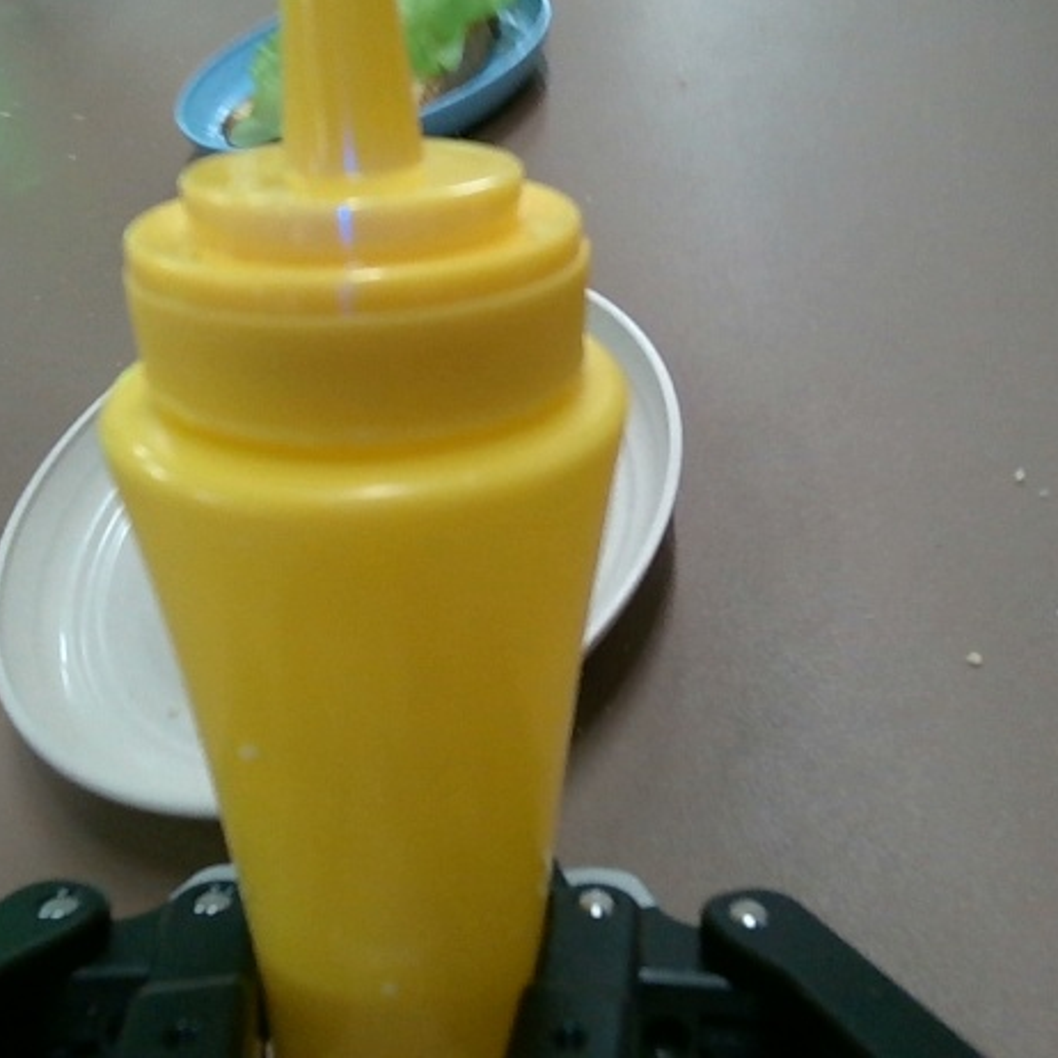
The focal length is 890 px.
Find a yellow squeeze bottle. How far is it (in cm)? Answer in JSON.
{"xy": [365, 415], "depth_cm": 7.0}
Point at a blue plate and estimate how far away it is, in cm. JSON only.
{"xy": [218, 90], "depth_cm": 48.2}
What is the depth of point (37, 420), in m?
0.34
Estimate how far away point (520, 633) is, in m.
0.08
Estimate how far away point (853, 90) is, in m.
0.41
